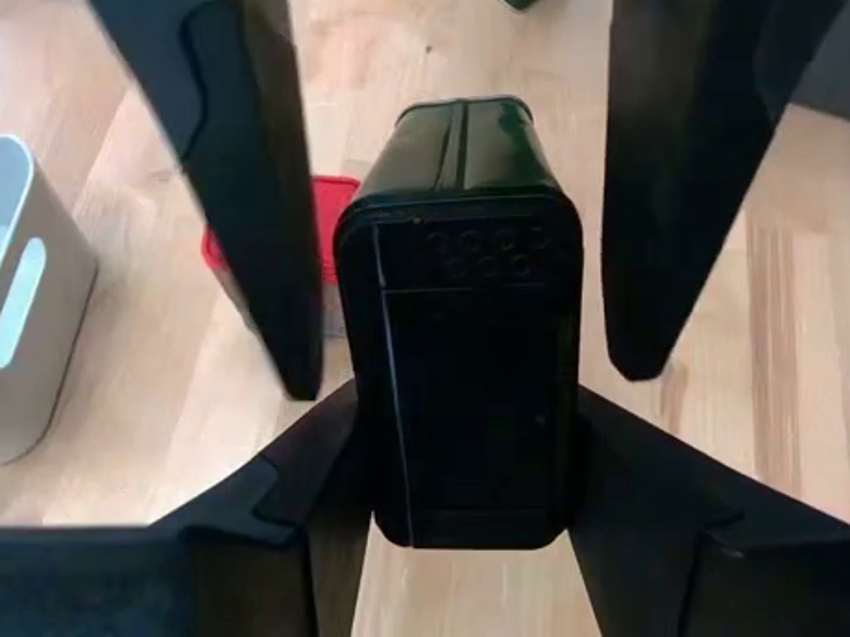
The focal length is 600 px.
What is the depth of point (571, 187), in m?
0.346
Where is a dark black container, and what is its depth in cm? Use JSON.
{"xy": [461, 228], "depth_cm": 7.1}
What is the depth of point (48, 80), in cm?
36.4
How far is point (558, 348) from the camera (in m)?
0.077
